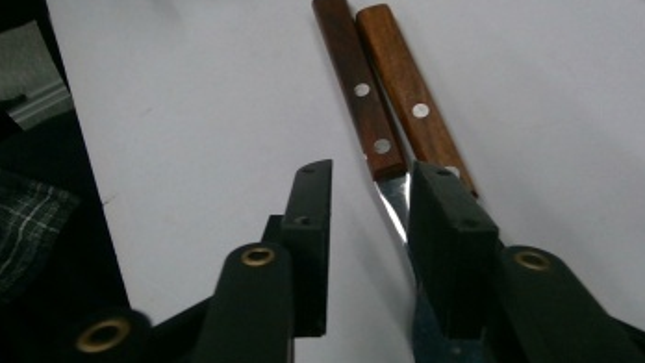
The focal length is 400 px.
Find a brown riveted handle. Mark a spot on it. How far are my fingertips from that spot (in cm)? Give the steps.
Where the fingertips would meet: at (363, 186), depth ~ 11.2 cm
Brown riveted handle: at (379, 139), depth ~ 14.3 cm
Ahead = object depth - fingertip depth = 14.3 - 11.2 = 3.1 cm
Right of the fingertips ~ 0.8 cm
Down from the fingertips ~ -1.5 cm
Straight-line distance = sqrt(ahead**2 + right**2 + down**2) = sqrt(3.1**2 + 0.8**2 + (-1.5)**2) = 3.5 cm
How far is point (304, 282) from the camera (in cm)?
7.3
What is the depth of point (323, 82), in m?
0.174
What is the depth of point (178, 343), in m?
0.062
